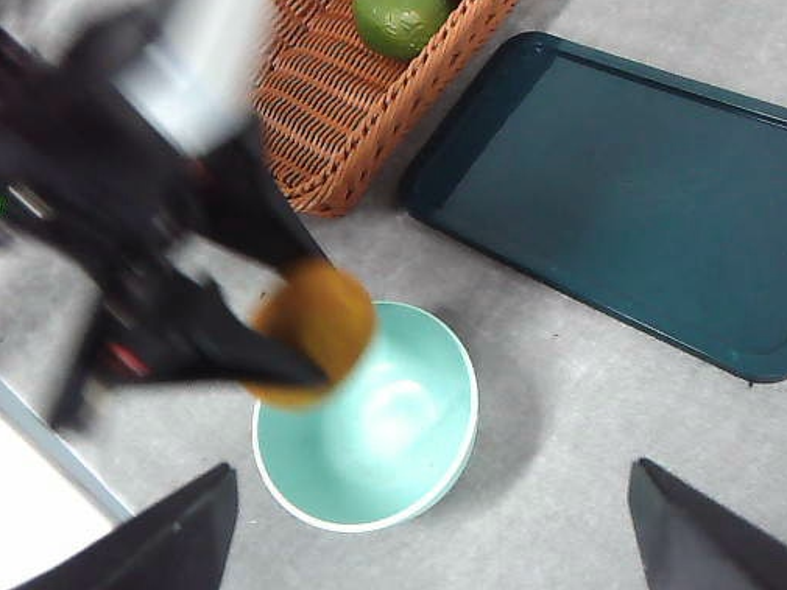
> If this photo were flipped top-to-bottom, on which side of centre would the dark teal rectangular tray at (717, 217) be: right or left?
right
> To push the dark teal rectangular tray at (717, 217) off the nearer of the photo's left and right edges, which side of it do I poke, left or right?
left
